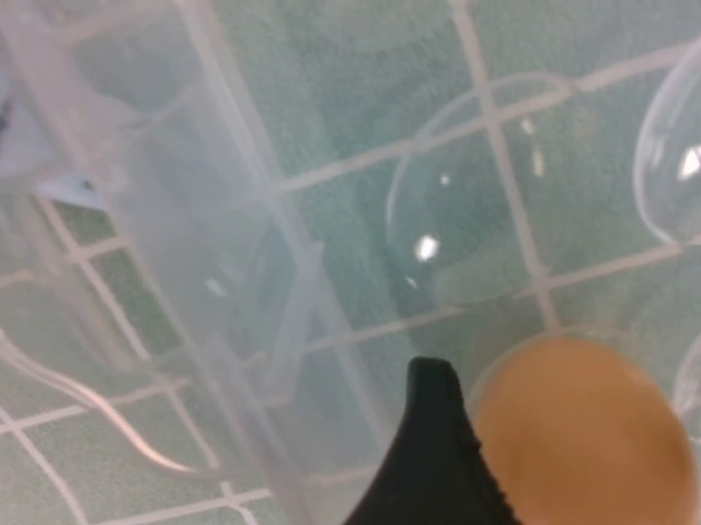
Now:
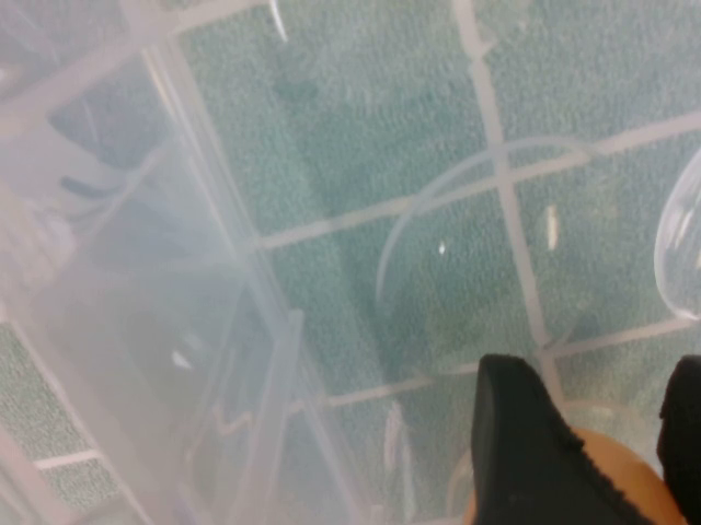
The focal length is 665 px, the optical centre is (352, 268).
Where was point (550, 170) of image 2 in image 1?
[531, 109]
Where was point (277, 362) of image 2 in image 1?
[299, 300]
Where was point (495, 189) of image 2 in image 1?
[484, 129]
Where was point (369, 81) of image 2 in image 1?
[368, 34]
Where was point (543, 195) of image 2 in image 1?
[527, 133]
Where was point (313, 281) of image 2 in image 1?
[328, 222]
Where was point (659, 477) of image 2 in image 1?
moved
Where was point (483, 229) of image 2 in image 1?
[475, 167]
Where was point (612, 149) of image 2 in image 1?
[586, 87]
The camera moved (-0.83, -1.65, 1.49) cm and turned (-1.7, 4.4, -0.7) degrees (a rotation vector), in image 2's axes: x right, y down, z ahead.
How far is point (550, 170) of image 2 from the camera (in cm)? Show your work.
Match in image 1: (531, 109)
Lens distortion: small
Corrected for the turn = (531, 109) rotated by (1.7, -4.4, 0.7) degrees = (480, 93)
Shift in y = 93 − 170 = -77 px
Pixels from centre = 93 − 268 = -175 px
Depth = (focal length × move down − pixels from centre × move ahead) ÷ shift = (665 × (-1.65) − (-175) × 1.49) ÷ (-77) = (-1097.25 − (-260.75)) ÷ (-77) = -836.5 ÷ (-77) = 10.9 cm
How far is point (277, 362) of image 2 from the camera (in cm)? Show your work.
Match in image 1: (299, 300)
Lens distortion: small
Corrected for the turn = (299, 300) rotated by (1.7, -4.4, 0.7) degrees = (247, 279)
Shift in y = 279 − 362 = -83 px
Pixels from centre = 279 − 268 = 11 px
Depth = (focal length × move down − pixels from centre × move ahead) ÷ shift = (665 × (-1.65) − 11 × 1.49) ÷ (-83) = (-1097.25 − 16.39) ÷ (-83) = -1113.64 ÷ (-83) = 13.4 cm
